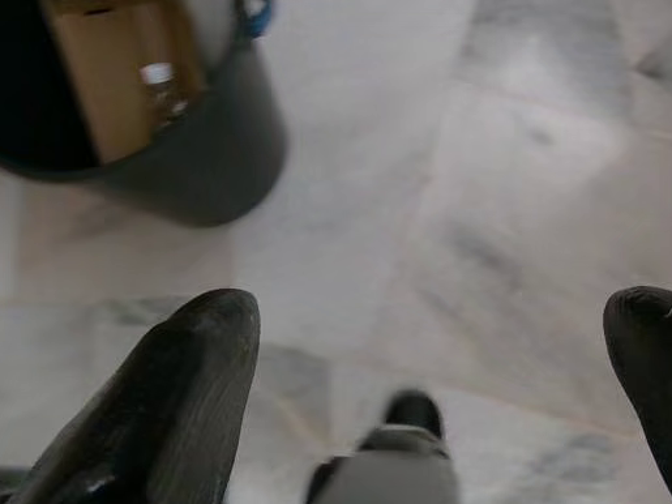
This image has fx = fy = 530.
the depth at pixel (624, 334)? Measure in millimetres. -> Around 92 mm
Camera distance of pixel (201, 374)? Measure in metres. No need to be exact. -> Around 0.07 m
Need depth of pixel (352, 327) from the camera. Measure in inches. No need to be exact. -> Around 25 in
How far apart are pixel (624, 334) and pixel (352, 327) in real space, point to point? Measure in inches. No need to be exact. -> Around 22 in
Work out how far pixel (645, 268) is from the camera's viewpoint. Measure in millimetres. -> Around 620 mm
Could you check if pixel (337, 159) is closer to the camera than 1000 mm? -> Yes
